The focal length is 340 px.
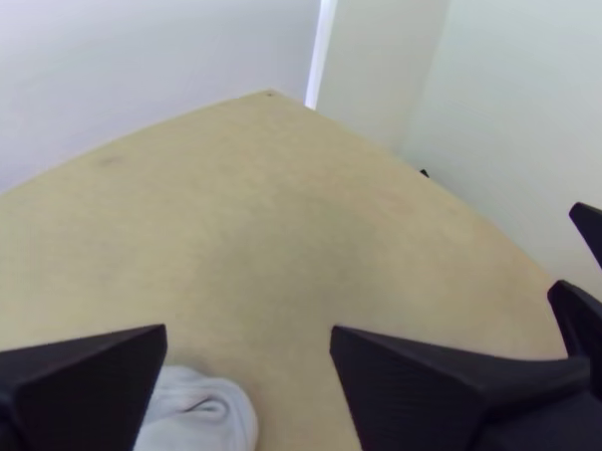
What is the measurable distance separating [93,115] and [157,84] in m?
0.117

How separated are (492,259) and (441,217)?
0.080 metres

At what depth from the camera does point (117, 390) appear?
65mm

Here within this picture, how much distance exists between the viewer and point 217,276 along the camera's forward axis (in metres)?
0.269

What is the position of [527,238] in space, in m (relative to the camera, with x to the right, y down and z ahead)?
(1.172, 0.044, 1.484)

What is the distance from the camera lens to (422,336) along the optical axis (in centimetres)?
26.5

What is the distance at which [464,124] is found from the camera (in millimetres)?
1460

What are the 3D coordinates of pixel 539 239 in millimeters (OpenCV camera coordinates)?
(1214, 46, 1427)

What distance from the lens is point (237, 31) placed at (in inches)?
21.05

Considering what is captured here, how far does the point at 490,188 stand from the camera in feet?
5.010

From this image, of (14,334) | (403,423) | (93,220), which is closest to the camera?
(403,423)

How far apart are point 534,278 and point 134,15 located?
2.038 ft

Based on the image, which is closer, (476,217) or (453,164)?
(476,217)

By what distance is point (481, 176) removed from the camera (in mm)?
1535

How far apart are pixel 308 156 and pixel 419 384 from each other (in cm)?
37.1

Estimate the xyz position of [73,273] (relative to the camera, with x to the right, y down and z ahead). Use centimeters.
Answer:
(-18.8, 3.8, 23.9)

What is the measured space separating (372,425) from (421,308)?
0.739ft

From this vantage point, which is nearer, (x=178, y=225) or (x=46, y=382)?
(x=46, y=382)

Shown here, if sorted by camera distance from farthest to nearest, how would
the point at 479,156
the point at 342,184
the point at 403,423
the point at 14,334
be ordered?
1. the point at 479,156
2. the point at 342,184
3. the point at 14,334
4. the point at 403,423

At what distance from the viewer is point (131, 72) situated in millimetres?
424

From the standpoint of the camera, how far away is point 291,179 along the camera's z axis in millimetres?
376

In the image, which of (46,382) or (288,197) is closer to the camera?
(46,382)

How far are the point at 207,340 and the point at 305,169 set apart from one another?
0.233 metres
